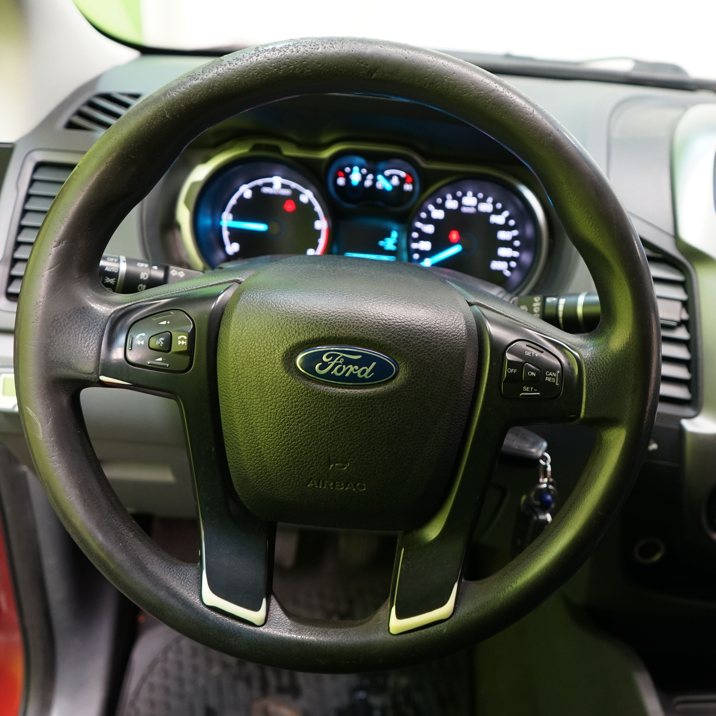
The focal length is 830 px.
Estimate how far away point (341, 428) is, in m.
0.490
